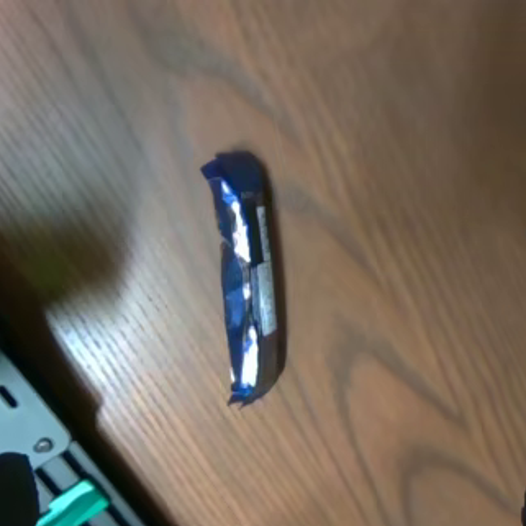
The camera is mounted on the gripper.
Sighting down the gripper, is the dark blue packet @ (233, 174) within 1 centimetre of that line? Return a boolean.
False
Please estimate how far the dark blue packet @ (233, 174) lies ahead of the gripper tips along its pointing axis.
22.2 centimetres.
